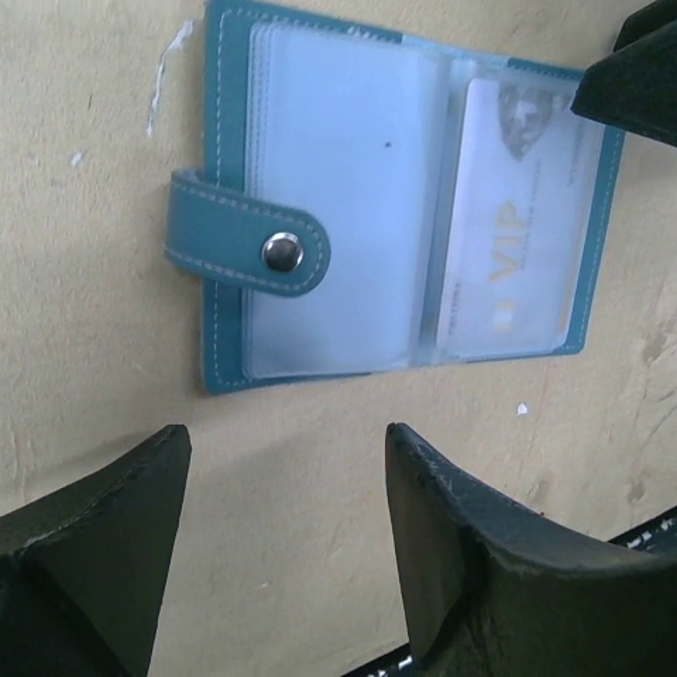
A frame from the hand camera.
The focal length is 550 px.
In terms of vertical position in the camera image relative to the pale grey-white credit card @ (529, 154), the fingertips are further down.
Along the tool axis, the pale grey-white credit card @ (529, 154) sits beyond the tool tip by 8.4 centimetres.
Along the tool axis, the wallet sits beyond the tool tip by 6.0 centimetres.
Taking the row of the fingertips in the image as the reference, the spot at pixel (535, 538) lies below it.
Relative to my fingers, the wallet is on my right.
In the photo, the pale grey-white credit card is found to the right of the gripper.
